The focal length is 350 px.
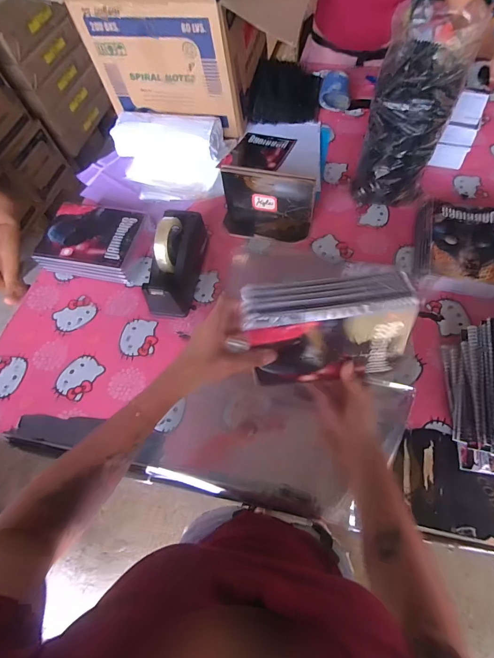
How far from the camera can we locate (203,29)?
2.362ft

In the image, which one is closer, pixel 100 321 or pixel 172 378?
pixel 172 378

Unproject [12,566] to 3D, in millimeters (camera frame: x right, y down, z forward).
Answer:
(-220, 223, 361)

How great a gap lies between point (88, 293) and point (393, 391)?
647mm

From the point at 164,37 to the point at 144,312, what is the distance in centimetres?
61.7

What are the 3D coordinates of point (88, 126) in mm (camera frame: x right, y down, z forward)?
(-1074, -1396, 2405)

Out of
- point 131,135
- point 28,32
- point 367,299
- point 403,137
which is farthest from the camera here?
point 28,32

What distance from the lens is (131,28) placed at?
765 mm

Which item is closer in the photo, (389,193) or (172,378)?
(172,378)

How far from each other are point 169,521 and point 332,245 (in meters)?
1.23

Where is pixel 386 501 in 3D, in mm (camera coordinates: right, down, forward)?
(177, 216, 437)

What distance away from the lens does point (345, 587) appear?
0.28 meters

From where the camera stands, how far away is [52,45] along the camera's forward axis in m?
1.93

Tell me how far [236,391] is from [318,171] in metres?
0.58

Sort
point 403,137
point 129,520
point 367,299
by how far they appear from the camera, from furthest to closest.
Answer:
point 129,520, point 403,137, point 367,299

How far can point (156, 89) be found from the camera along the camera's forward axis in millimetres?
876

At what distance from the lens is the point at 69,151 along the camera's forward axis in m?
2.26

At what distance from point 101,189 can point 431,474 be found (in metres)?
0.95

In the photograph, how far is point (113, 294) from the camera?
756mm

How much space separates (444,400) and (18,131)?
7.870ft

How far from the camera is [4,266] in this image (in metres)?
1.65

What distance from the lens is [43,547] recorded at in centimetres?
37.7

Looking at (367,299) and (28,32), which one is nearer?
(367,299)
